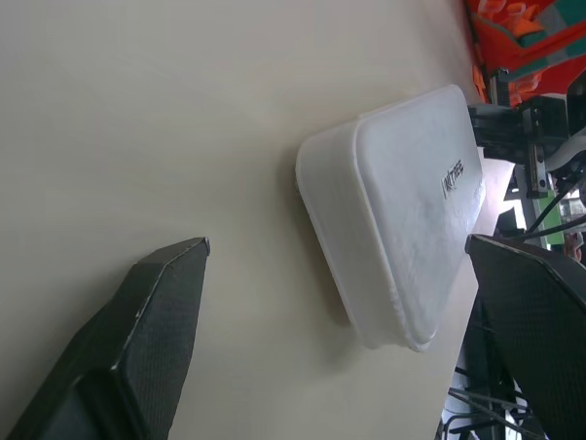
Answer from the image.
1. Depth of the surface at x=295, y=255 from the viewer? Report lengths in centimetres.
roughly 13.4 cm
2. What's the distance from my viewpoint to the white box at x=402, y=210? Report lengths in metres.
roughly 0.121 m
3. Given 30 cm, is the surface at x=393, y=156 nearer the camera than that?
yes
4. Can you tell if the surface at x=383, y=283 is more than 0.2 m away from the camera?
no
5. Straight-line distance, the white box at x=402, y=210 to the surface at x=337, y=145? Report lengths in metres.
roughly 0.031 m
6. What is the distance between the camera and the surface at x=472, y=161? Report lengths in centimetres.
roughly 22.3 cm
